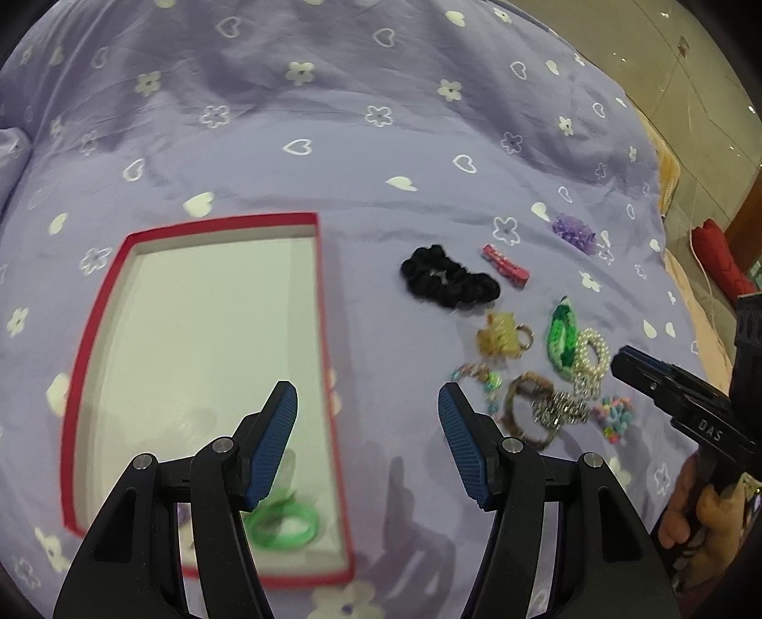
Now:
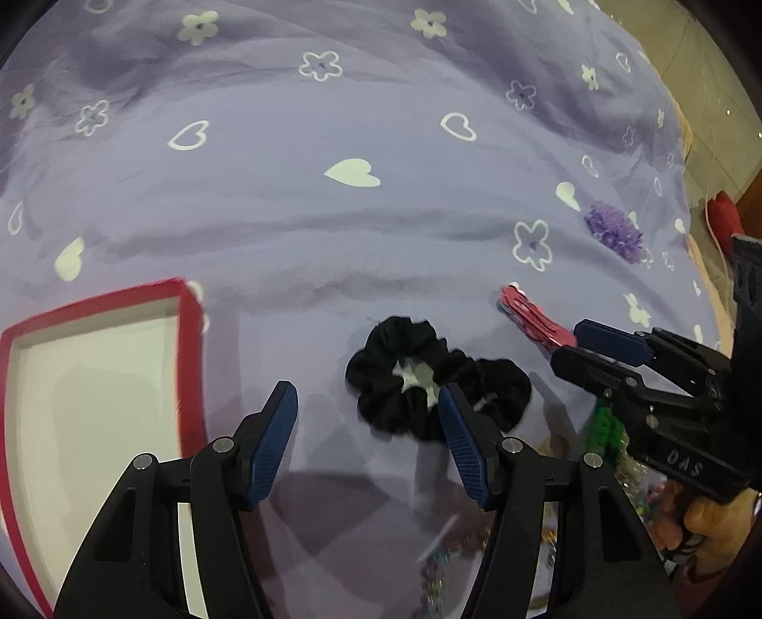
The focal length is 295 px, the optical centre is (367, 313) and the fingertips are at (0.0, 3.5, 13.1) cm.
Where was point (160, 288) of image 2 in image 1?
[300, 218]
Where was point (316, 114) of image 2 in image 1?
[377, 147]
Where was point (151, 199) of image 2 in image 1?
[274, 178]
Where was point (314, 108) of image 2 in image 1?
[376, 144]
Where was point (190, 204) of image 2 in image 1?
[304, 184]
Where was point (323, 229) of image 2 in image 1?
[384, 207]
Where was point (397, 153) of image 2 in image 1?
[426, 175]
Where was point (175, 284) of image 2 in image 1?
[311, 216]
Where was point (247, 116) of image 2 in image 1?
[335, 142]
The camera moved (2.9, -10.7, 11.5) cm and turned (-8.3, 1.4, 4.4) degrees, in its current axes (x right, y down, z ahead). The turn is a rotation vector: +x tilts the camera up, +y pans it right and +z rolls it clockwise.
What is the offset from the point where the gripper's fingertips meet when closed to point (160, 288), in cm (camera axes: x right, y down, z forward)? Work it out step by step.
Match in image 1: (300, 218)
Lens distortion: too large to triangulate
Estimated depth ≈ 12.3 cm
Right of the camera ≈ -10.6 cm
Down from the camera ≈ -1.3 cm
From the fingertips = (right, down, depth) - fingertips = (-10.6, -1.3, 12.3) - (0.0, 3.5, 13.1) = (-10.6, -4.8, -0.8) cm
Between the fingers? no
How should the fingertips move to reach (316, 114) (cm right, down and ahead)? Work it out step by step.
Match in image 1: (377, 147)
Lens distortion: too large to triangulate
Estimated depth ≈ 19.8 cm
Right of the camera ≈ -4.2 cm
Down from the camera ≈ -16.3 cm
From the fingertips = (right, down, depth) - fingertips = (-4.2, -16.3, 19.8) - (0.0, 3.5, 13.1) = (-4.2, -19.8, 6.7) cm
Between the fingers? no
